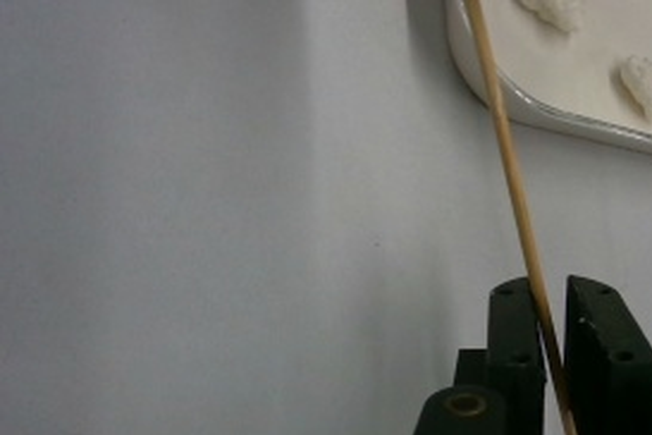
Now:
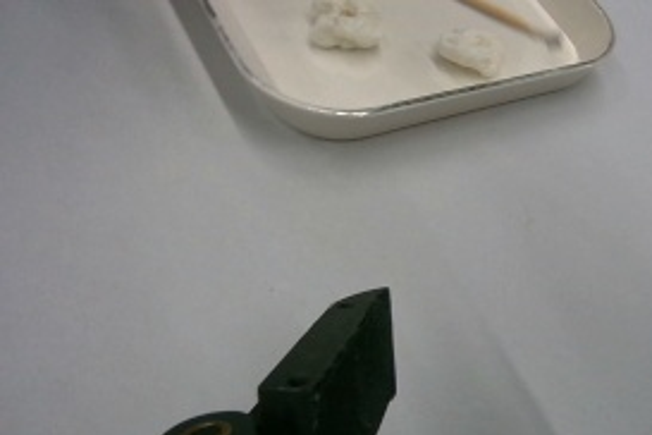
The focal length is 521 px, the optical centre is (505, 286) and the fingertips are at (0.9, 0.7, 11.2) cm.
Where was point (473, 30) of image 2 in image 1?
out of view
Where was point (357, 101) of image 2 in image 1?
[532, 85]
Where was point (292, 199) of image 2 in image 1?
[430, 153]
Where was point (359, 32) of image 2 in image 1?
[567, 13]
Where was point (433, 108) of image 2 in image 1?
[596, 133]
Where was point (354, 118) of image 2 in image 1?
[526, 104]
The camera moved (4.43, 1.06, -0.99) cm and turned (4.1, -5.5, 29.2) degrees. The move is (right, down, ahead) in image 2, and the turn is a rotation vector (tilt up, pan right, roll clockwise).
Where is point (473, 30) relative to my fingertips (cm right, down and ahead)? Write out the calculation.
In image 1: out of view, so can't triangulate
Depth: about 20.1 cm
Right of the camera = (x - centre x) * depth / focal length = (473 - 505) * 20.1 / 521 = -1.2 cm
Down from the camera = (y - centre y) * depth / focal length = (30 - 286) * 20.1 / 521 = -9.9 cm
Offset = (right, down, depth) - fingertips = (-1.2, -9.9, 20.1) - (0.9, 0.7, 11.2) = (-2.1, -10.6, 8.9) cm
Between the fingers? no
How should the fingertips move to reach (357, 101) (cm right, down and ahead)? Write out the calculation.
In image 1: (532, 85)
Lens distortion: small
With the camera's turn undone = (532, 85) rotated by (-4.1, 5.5, -29.2) degrees = (489, 125)
Disparity in x = 489 - 357 = 132 px
Pixels from centre = 489 - 505 = -16 px
Depth = (focal length * move right - pixels from centre * move ahead) / disparity = (521 * 4.43 - (-16) * (-0.99)) / 132 = (2308.03 - 15.84) / 132 = 2292.19 / 132 = 17.4 cm
Right of the camera = (x - centre x) * depth / focal length = (357 - 505) * 17.4 / 521 = -4.9 cm
Down from the camera = (y - centre y) * depth / focal length = (101 - 286) * 17.4 / 521 = -6.2 cm
Offset = (right, down, depth) - fingertips = (-4.9, -6.2, 17.4) - (0.9, 0.7, 11.2) = (-5.8, -6.9, 6.2) cm
Between the fingers? no
